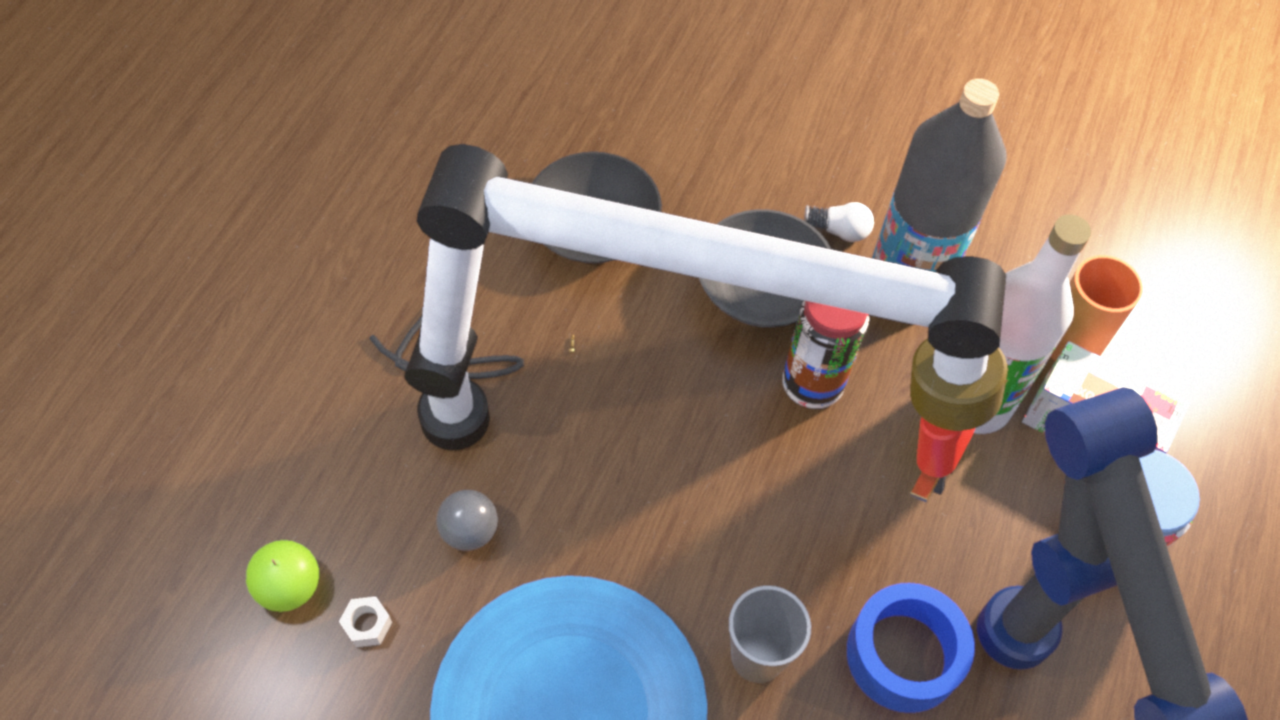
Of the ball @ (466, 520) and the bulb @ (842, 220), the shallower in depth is the ball.
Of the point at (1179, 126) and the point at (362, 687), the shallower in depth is the point at (362, 687).
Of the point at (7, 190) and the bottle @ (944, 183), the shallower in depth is the bottle @ (944, 183).
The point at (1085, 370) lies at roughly 1.22 m from the camera.
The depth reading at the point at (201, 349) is 1.28 m.
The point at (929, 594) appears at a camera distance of 1.12 m.
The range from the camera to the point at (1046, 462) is 1.24 m.
